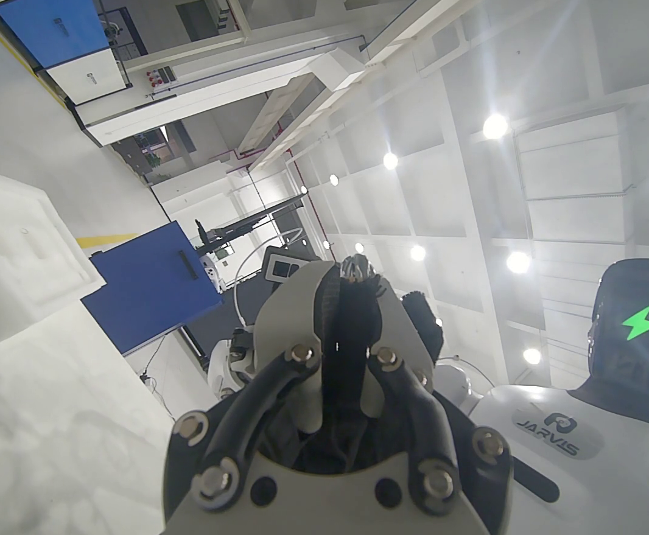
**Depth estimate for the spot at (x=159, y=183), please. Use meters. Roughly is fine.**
6.57m

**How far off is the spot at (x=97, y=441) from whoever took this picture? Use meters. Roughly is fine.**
0.34m

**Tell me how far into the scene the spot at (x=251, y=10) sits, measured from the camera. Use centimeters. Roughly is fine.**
459cm

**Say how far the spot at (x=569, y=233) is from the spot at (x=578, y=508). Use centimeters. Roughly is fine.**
361cm

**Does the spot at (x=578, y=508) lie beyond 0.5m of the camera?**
no

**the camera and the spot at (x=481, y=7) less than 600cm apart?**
yes

